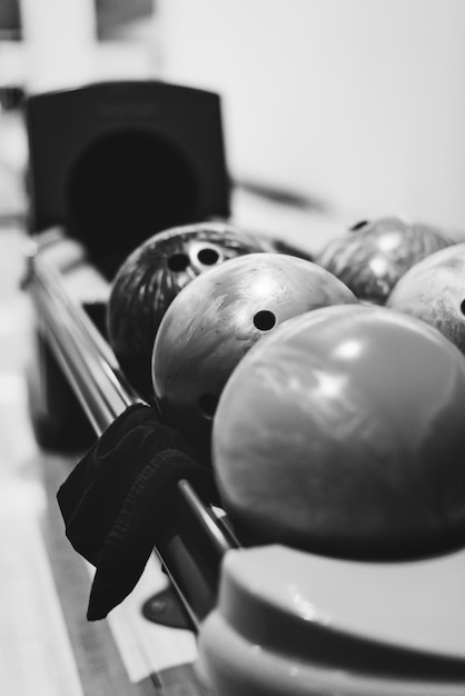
the black cloth at (126, 499) how wide
Answer in centimeters. Format: JSON
Answer: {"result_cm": 15}
Work out how long the bowling ball at (228, 330) is. Answer in centimeters. Format: JSON
Answer: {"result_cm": 21}
Any idea how wide the dark circular opening at (128, 194) is? Answer in centimeters. Format: JSON
Answer: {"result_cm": 27}
Range to the black cloth at (126, 499)? Answer in centimeters. Format: JSON
Answer: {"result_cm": 122}
